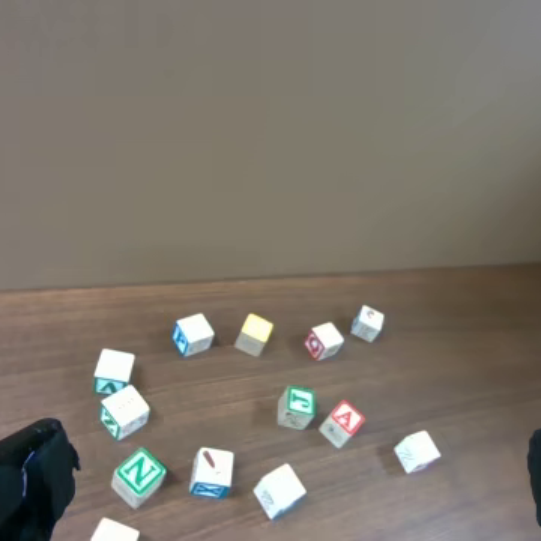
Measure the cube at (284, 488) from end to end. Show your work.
Real size ≈ 3.9 cm
Opposite edges: (260, 503), (298, 480)
Size in the image = sqrt((298 - 260)^2 + (503 - 480)^2) = 44 px
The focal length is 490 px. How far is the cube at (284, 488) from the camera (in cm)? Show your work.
Distance = focal length * real size / size in the image = 490 * 3.9 / 44 = 43.4 cm
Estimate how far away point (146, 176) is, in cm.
45.3
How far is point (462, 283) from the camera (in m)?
0.796
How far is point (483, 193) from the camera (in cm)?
68.8
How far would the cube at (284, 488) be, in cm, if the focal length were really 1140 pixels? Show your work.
Distance = focal length * real size / size in the image = 1140 * 3.9 / 44 = 101.0 cm
